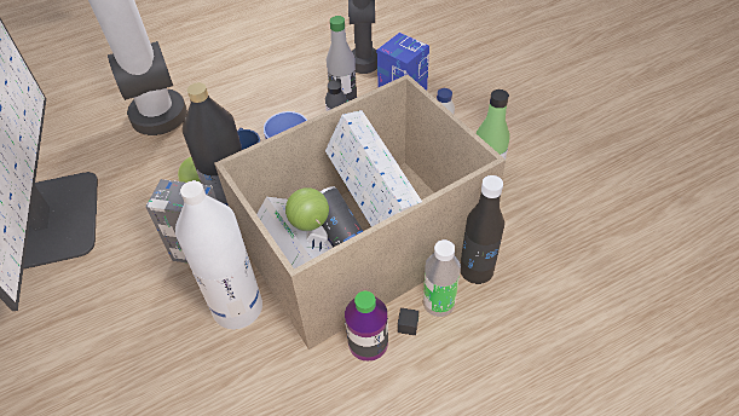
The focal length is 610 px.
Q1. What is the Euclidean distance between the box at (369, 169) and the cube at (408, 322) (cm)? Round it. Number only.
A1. 26

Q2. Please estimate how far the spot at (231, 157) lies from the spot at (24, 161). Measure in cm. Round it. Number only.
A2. 43

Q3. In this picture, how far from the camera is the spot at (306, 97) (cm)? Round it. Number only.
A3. 139

